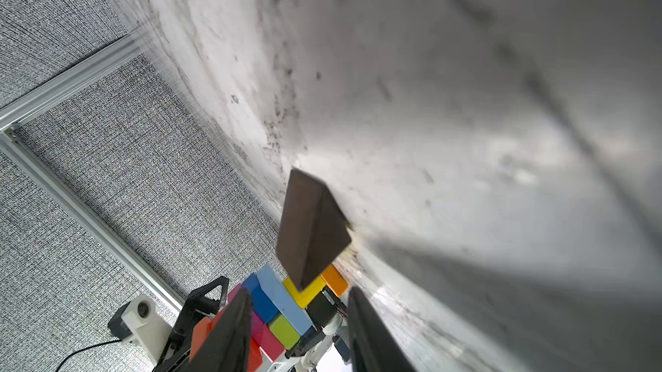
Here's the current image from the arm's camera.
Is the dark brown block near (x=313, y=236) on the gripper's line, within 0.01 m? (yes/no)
No.

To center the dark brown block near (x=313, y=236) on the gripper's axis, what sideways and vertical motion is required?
Right: 0.006 m / up: 0.023 m.

